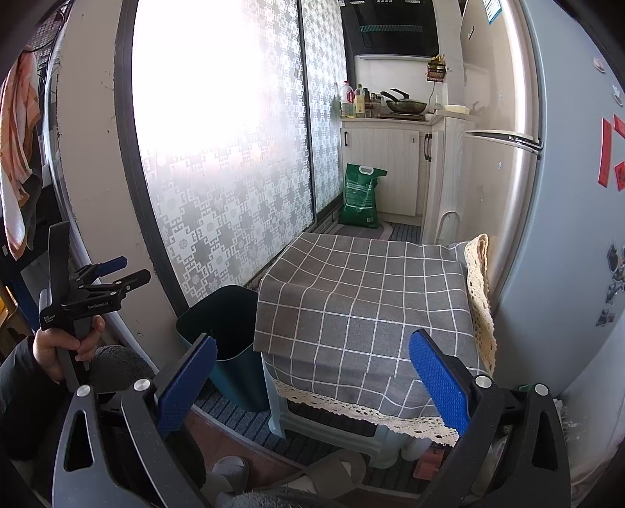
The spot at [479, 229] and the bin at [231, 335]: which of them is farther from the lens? the bin at [231, 335]
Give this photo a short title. Narrow kitchen with a checked tablecloth
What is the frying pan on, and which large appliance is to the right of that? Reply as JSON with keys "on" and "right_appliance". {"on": "kitchen counter", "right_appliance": "refrigerator"}
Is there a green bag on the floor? Yes, a green bag is on the floor in front of the white cabinet.
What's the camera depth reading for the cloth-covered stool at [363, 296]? 31.8 cm
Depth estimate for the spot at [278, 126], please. 87.0 cm
